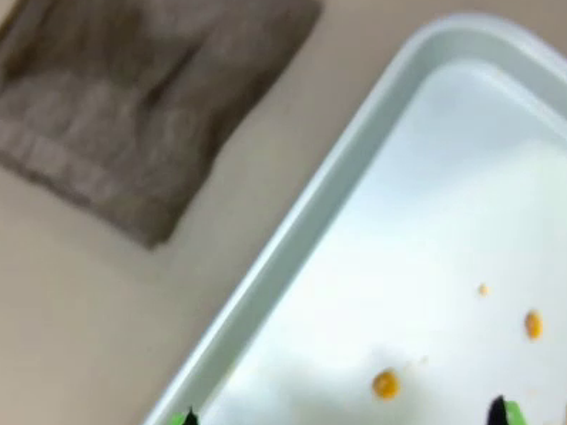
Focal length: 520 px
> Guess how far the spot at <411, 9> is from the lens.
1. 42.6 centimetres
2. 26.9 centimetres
2
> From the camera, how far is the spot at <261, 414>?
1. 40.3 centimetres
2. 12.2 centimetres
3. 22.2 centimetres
3
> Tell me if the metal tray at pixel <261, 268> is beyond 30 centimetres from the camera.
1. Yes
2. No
2
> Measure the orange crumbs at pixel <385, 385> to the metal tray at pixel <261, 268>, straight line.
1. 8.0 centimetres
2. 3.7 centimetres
1
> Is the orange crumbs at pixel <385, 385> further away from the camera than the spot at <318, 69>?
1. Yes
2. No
2
